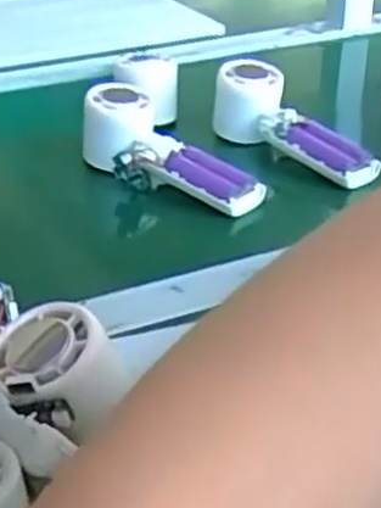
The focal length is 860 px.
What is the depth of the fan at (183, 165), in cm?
66.4
